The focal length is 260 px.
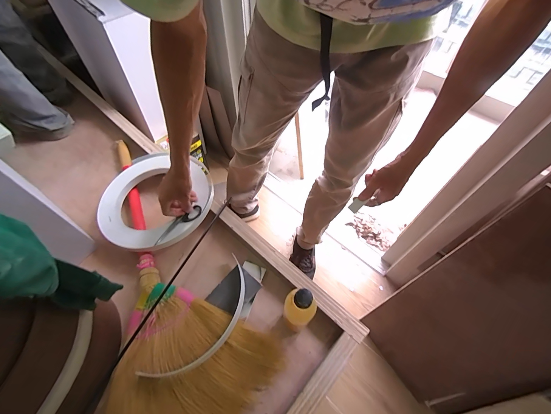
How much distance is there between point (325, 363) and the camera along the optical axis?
1.590 feet

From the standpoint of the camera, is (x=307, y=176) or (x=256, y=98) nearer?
(x=256, y=98)

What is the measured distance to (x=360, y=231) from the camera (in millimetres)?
1172

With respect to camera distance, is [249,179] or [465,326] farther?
[249,179]

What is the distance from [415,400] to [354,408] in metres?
0.196

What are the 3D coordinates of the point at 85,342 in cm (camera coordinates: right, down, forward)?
(-31.7, 22.6, 42.7)

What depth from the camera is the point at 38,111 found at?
2.563 ft

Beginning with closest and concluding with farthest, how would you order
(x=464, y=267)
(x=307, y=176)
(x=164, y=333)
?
(x=164, y=333), (x=464, y=267), (x=307, y=176)

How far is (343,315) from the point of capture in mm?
533

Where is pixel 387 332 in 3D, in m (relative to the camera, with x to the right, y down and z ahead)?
(0.379, 0.425, 0.869)

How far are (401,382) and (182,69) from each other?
1055 mm

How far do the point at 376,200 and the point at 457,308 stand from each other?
41.2 cm

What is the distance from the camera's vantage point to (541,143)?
0.424 meters

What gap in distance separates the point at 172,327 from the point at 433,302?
684mm

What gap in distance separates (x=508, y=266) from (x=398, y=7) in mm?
525

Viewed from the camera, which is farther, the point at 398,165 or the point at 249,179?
the point at 249,179

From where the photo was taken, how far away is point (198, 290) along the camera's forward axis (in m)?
0.594

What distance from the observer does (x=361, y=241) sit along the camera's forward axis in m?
1.144

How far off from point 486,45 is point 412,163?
195 mm

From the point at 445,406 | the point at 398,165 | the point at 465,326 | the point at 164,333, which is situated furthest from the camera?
the point at 445,406

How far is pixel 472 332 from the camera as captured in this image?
67.0 centimetres

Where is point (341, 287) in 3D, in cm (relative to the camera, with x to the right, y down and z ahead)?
(24.8, 30.6, 97.0)

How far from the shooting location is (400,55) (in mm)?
441
